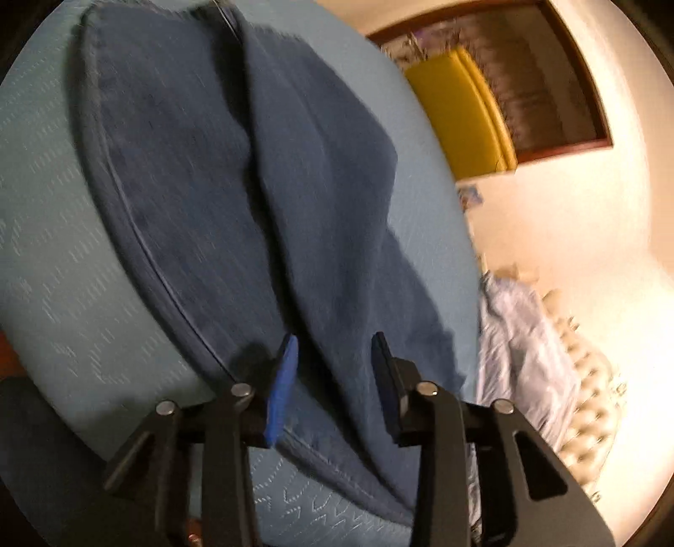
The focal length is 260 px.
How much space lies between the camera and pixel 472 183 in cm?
189.1

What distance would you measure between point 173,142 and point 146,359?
4.44 inches

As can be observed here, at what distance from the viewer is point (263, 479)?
0.121 meters

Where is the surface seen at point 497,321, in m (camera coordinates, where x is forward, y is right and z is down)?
(1.021, 0.742, 0.196)

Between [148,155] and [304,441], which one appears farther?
[304,441]

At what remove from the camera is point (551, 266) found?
1.853 metres

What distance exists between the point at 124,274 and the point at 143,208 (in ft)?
0.105

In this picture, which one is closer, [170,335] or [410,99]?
[170,335]

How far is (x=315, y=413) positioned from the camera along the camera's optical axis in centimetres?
15.7

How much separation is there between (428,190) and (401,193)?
0.830ft

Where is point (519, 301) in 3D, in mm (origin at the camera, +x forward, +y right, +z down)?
(1203, 1032, 129)

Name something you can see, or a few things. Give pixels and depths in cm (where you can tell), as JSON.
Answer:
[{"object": "tufted white headboard", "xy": [590, 378]}, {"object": "yellow cushion", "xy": [458, 113], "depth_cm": 113.8}, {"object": "crumpled pale cloth", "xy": [518, 328], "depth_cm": 96.5}, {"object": "blue quilted bed cover", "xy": [63, 210]}]

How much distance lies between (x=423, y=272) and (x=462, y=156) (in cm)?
129.6

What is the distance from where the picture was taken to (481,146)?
118.8cm

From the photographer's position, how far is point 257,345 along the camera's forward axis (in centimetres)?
13.4

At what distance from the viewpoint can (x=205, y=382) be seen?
10.8 centimetres

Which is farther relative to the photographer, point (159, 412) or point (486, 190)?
point (486, 190)

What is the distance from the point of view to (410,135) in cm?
61.9
